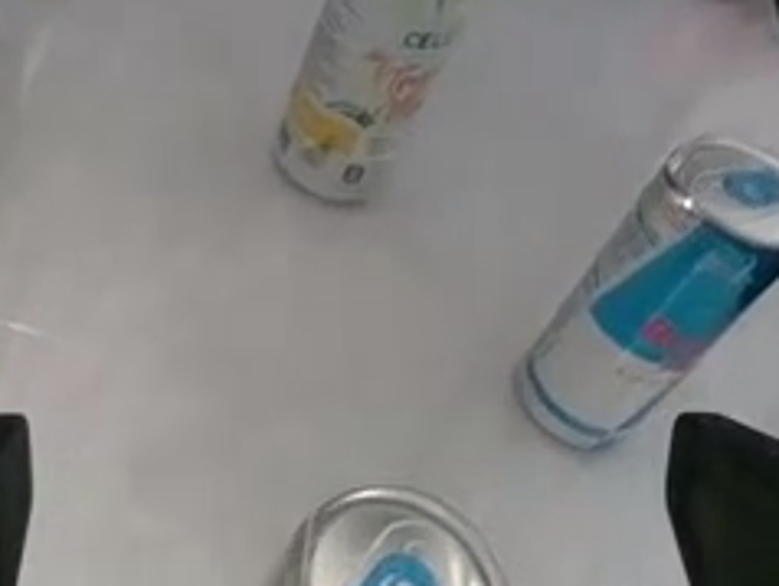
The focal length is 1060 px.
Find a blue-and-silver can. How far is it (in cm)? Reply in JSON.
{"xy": [724, 224], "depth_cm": 33.7}
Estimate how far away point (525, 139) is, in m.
0.555
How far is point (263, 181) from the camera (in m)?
0.491
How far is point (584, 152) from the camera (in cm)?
55.8
